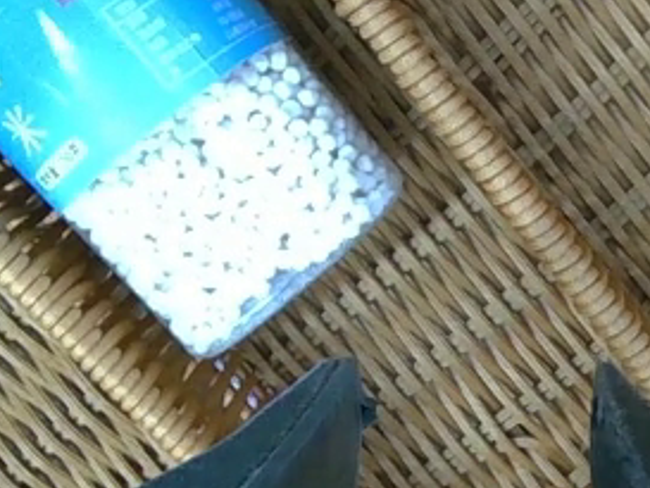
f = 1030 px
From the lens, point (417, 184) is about 252 mm away.
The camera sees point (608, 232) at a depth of 248 mm.
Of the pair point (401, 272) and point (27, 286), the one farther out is point (401, 272).
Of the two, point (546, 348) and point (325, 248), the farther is point (546, 348).
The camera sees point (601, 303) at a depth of 196 mm.
